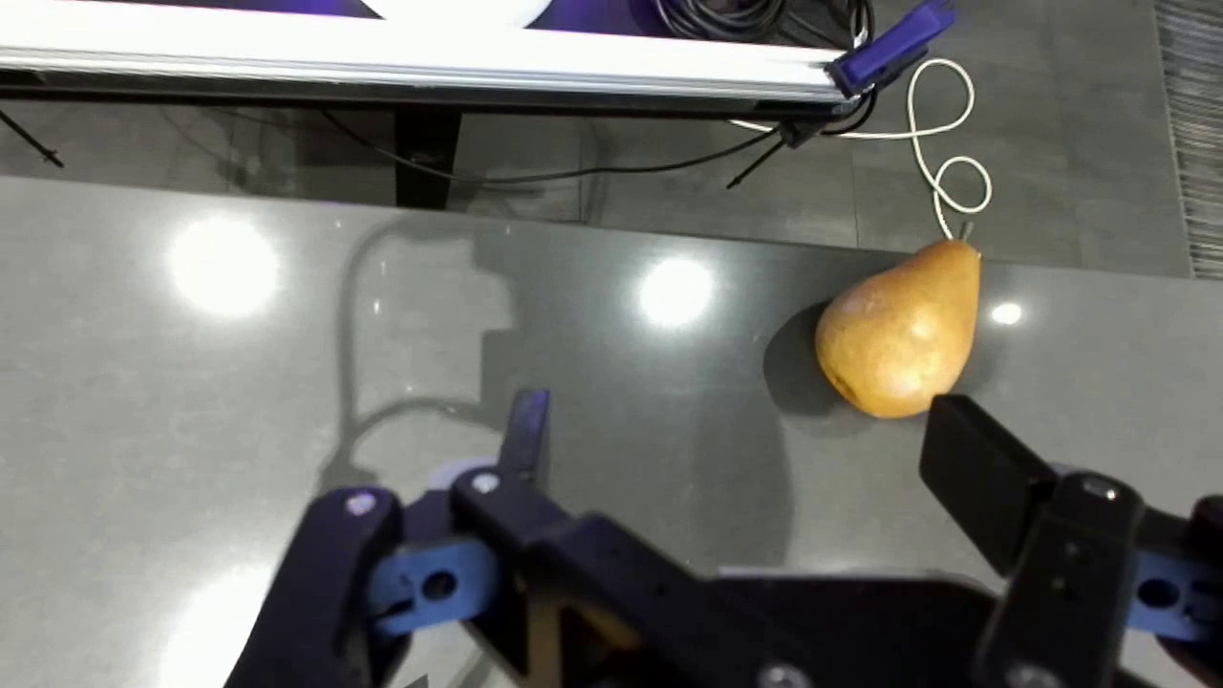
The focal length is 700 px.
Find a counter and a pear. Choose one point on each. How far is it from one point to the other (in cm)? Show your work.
Counter: pixel (591, 383), depth ≈ 32.7 cm
Pear: pixel (897, 330), depth ≈ 31.4 cm
Gap in the image plane ≈ 14.0 cm
Depth gap = 32.7 - 31.4 = 1.3 cm
Total distance = √(gap in the image plane² + depth gap²) = √(14.0² + 1.3²) = 14.1 cm
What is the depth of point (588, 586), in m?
0.084
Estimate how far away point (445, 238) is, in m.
0.319
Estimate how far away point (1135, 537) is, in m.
0.101
